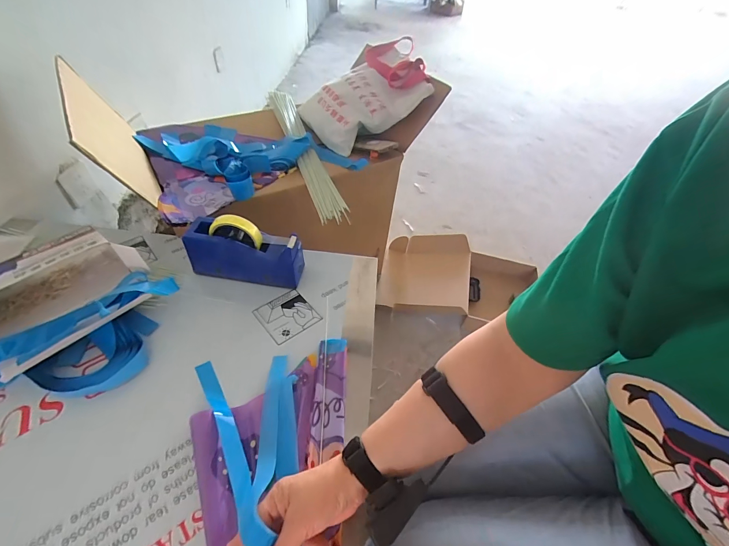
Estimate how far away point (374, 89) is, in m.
0.89
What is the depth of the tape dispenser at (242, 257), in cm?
61.5
